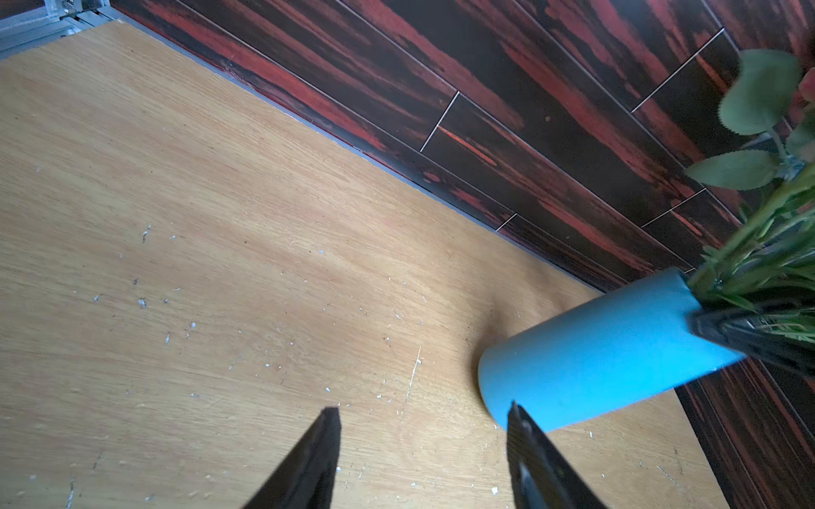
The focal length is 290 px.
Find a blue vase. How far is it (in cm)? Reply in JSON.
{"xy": [618, 350], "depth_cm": 23.4}
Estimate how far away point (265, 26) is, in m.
0.36
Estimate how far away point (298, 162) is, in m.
0.37
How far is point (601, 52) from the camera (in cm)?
35.7
